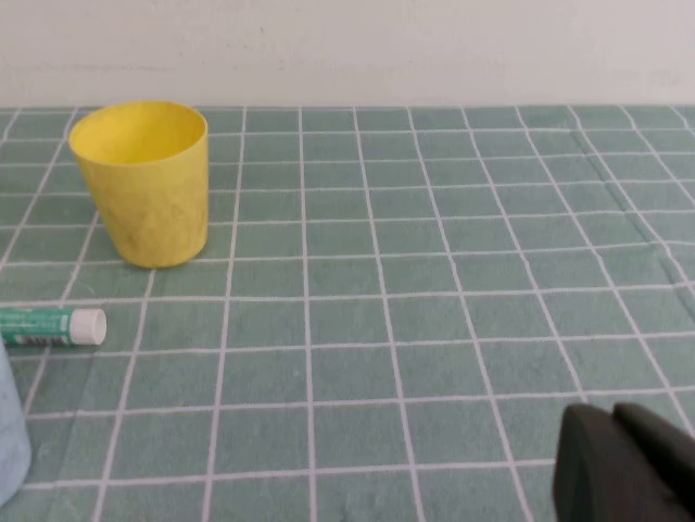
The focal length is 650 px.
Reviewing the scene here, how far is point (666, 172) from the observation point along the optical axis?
49.9 cm

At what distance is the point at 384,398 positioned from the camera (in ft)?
1.11

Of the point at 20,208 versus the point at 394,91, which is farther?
the point at 394,91

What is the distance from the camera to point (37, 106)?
21.39 inches

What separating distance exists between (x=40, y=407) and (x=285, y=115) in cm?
30.4

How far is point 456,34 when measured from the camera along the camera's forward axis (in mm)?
521

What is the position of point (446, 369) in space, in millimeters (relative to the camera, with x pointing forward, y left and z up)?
(354, -58, -53)

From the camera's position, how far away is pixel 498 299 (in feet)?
1.29

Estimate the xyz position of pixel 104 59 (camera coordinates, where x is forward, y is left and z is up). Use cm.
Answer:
(52.5, 18.6, 16.8)

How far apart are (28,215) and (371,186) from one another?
23.2 centimetres

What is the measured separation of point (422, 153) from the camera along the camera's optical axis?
1.657 feet

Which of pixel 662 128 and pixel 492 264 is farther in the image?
pixel 662 128

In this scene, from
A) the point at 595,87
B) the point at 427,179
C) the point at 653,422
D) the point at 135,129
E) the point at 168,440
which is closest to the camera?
the point at 653,422

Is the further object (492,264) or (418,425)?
(492,264)

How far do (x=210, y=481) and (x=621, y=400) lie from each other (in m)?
0.21

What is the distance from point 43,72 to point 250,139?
0.18 meters

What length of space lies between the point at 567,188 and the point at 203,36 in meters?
0.30

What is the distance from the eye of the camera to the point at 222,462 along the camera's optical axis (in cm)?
31.0

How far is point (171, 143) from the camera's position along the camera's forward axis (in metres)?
0.42

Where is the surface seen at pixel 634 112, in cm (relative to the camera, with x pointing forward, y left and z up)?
(56.1, -25.0, 13.4)

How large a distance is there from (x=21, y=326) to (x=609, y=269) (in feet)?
1.14

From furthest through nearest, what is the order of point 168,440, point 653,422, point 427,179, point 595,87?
1. point 595,87
2. point 427,179
3. point 168,440
4. point 653,422

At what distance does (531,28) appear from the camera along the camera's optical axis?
0.52 meters
